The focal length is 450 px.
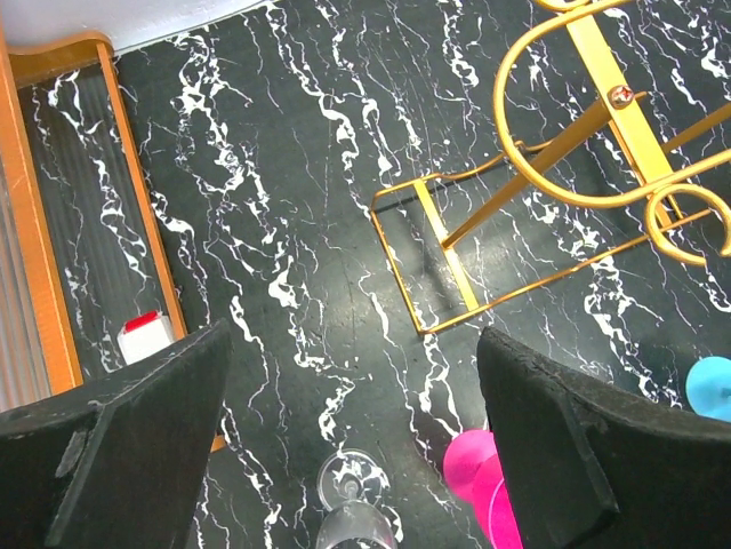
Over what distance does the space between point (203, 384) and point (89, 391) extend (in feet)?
0.125

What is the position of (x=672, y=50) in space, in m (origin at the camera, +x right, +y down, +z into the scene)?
(0.399, -0.287, 0.560)

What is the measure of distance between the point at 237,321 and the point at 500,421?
0.397 m

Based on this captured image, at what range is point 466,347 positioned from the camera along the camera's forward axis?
48.6cm

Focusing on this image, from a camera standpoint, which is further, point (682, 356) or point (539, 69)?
point (539, 69)

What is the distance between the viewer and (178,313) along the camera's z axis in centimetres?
45.7

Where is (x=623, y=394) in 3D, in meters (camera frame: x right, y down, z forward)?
(0.054, 0.024, 0.090)

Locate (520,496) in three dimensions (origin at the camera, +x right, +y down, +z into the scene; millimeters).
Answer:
(40, 54, 109)

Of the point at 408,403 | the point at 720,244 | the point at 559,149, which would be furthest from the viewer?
the point at 720,244

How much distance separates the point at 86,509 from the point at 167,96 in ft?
1.814

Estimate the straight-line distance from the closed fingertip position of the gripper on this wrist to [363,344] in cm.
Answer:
33.8

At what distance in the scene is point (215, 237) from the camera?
49.9 centimetres

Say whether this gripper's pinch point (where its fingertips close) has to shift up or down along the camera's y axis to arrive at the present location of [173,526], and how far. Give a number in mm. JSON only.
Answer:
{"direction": "down", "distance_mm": 40}

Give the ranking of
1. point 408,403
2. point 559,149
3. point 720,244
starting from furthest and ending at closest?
point 720,244
point 408,403
point 559,149

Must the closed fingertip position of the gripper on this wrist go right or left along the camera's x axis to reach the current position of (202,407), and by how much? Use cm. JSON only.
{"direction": "left", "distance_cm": 4.1}

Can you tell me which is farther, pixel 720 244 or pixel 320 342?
pixel 720 244

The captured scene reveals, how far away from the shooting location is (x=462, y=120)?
534mm

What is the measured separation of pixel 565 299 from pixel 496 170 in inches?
6.56

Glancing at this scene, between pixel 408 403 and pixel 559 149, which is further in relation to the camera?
pixel 408 403

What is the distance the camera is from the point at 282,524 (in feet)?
1.472

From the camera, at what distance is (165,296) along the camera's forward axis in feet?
1.497

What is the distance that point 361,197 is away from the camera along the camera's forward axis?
0.513 meters

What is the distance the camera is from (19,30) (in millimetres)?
486

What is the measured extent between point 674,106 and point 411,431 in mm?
506

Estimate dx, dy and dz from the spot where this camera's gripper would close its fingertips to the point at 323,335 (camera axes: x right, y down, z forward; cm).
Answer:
(-3.4, 4.3, 33.4)

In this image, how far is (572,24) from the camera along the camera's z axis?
0.180 m

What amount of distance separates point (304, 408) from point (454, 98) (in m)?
0.399
